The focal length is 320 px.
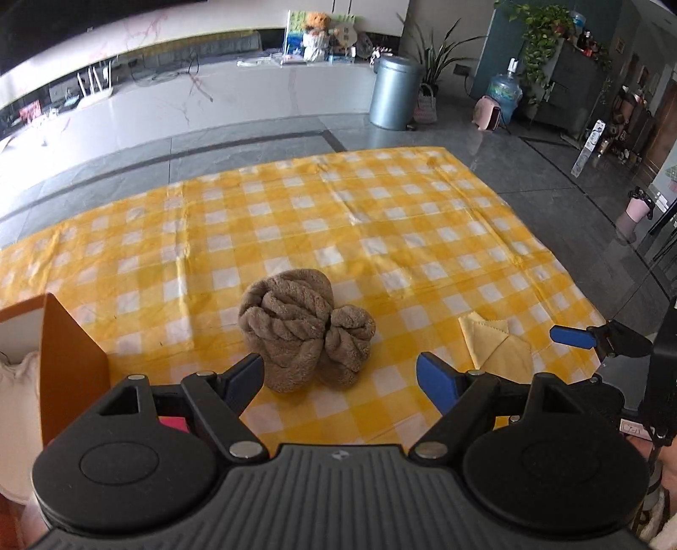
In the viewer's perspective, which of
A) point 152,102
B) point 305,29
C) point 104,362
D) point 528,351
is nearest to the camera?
point 104,362

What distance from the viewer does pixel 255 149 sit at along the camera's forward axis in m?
1.272

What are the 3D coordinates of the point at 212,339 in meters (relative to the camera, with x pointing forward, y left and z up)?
(0.295, 0.127, -0.057)

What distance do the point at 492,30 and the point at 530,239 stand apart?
227.6 centimetres

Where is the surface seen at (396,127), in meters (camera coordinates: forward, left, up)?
(1.561, -0.307, 0.847)

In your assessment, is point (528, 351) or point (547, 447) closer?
point (547, 447)

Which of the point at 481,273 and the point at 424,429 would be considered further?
the point at 481,273

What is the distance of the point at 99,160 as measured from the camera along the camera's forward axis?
1.151 m

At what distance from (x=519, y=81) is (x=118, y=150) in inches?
114.26

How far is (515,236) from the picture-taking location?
1.532ft

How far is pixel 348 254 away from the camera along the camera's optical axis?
390mm

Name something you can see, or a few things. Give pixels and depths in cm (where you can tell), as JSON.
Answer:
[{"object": "twisted brown towel", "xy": [305, 328], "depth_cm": 26.3}, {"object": "yellow checked tablecloth", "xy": [339, 220], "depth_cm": 42.3}, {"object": "orange box", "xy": [64, 360]}, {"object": "yellow cloth", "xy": [495, 343], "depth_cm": 33.5}]

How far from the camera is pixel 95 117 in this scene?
1.004 metres

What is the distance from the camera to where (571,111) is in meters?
2.105

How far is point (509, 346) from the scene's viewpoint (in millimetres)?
335

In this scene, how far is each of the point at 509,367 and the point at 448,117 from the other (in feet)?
6.752

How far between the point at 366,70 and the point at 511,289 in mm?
1581

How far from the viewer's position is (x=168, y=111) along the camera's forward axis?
1.195m
